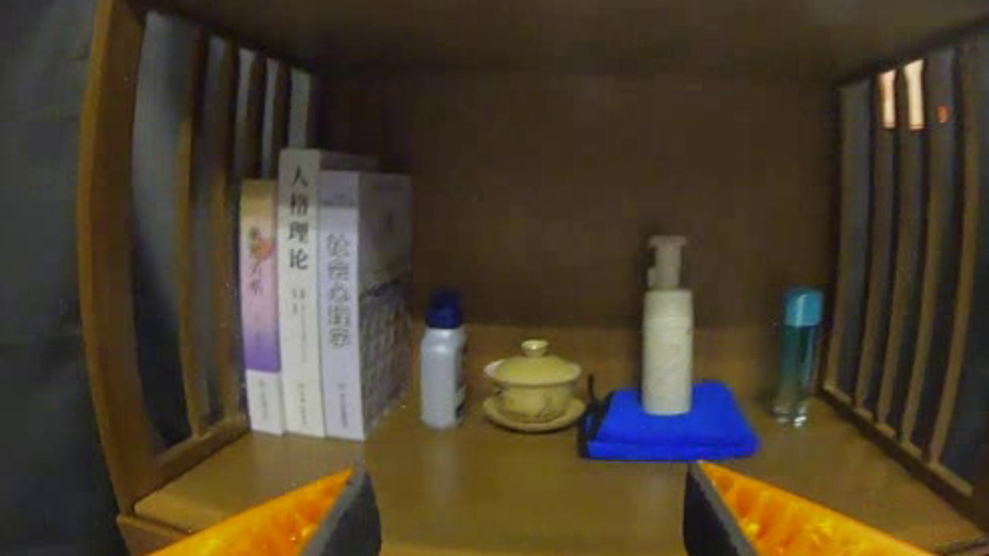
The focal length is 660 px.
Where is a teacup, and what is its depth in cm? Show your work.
Position in the image: (534, 384)
Edges: (486, 385), (584, 385)
Size in the image = 584 - 486 = 98 px
Actual size ~ 8.0 cm
Depth = focal length * actual size / size in the image = 660 * 8.0 / 98 = 53.9 cm
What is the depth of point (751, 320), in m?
0.612
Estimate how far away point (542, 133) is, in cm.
63.0
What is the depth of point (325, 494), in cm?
12.8
